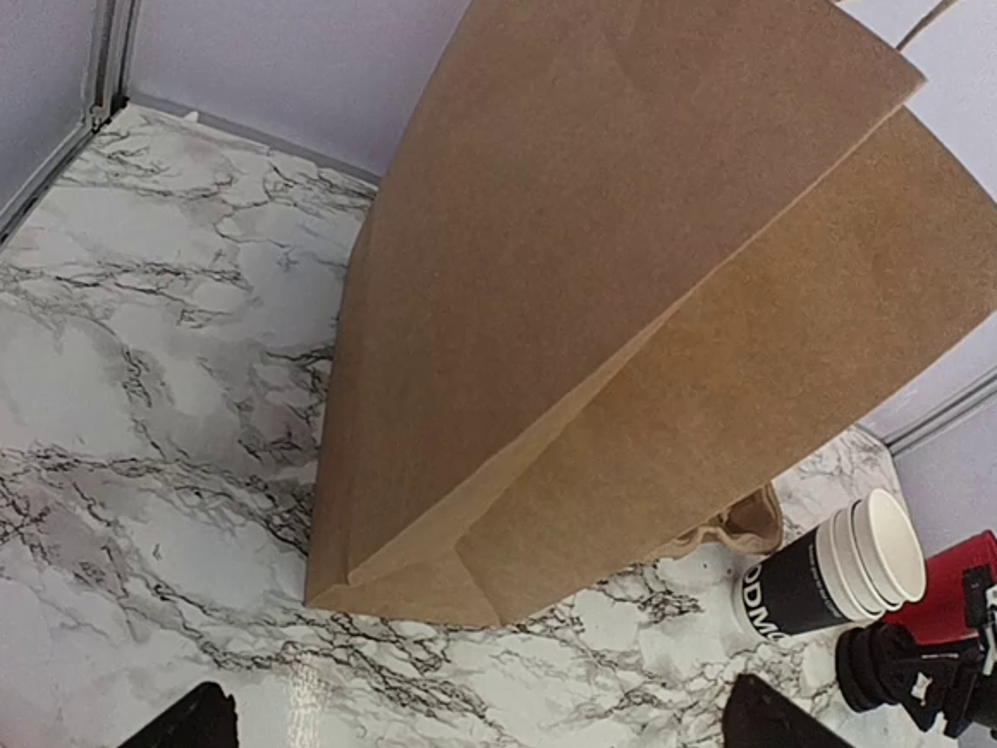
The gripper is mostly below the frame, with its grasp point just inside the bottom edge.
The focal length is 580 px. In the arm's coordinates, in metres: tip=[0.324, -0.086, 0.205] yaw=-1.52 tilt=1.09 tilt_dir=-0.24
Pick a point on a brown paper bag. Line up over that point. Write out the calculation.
Brown paper bag: at (640, 275)
Where the gripper would land: (282, 733)
Gap right in the picture ~ 0.021 m
Gap up in the picture ~ 0.085 m
Picture right, in the arm's axes = (cos(yaw), sin(yaw)) = (cos(-1.52), sin(-1.52)) = (0.051, -0.999)
Picture up, in the arm's axes = (-sin(yaw), cos(yaw)) = (0.999, 0.051)
Move = gap right * picture right + gap up * picture up = 0.021 * (0.051, -0.999) + 0.085 * (0.999, 0.051) = (0.086, -0.017) m
Goal = tip + move = (0.324, -0.086) + (0.086, -0.017) = (0.410, -0.103) m
Distance to move = sqrt(0.086**2 + (-0.017)**2) = 0.088 m
Lined up to begin with (within 0.02 m)? 0.088 >= 0.02, so no
